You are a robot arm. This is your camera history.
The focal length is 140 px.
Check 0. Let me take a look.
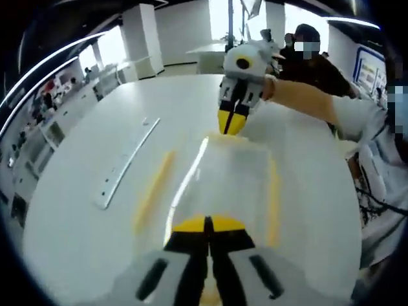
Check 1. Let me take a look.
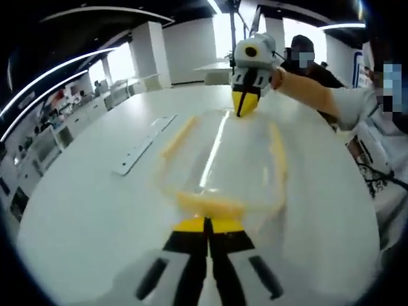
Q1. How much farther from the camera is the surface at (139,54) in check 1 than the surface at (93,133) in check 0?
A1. 279.0 cm

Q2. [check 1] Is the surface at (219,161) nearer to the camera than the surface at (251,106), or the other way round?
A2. the surface at (251,106)

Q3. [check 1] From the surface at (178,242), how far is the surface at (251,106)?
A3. 21.8 cm

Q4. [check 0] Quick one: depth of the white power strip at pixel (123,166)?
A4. 28.1 cm

